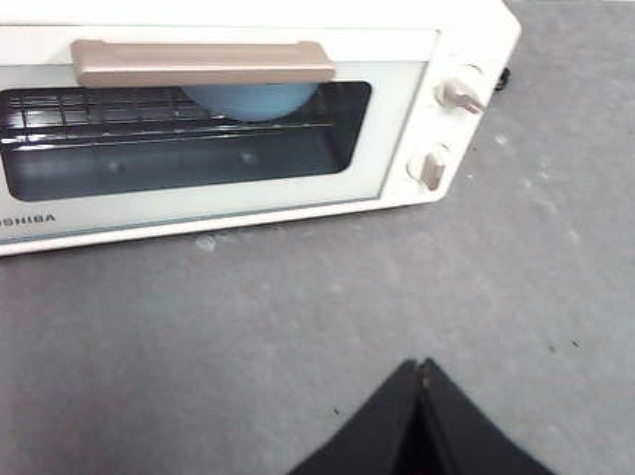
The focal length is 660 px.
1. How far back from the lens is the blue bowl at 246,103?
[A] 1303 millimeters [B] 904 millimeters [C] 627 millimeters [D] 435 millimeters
[D]
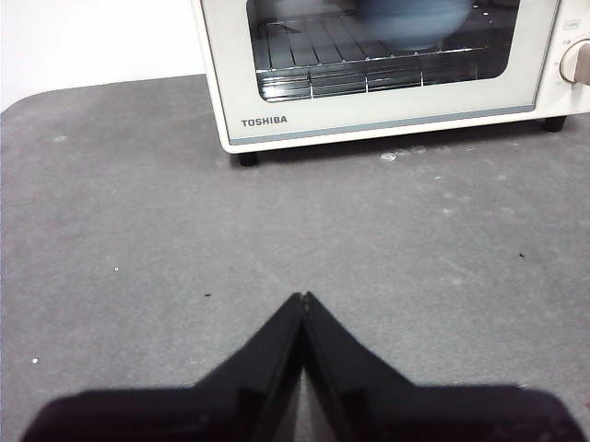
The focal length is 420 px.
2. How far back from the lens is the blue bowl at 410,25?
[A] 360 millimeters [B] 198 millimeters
[A]
